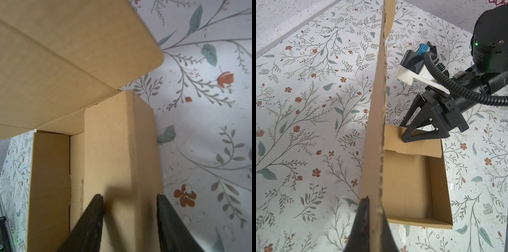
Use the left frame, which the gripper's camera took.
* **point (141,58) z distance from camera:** 6.7 cm
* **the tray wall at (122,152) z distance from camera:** 9.1 cm
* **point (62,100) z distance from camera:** 10.1 cm
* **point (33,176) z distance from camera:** 16.6 cm
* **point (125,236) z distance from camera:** 8.2 cm
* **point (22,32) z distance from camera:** 5.1 cm
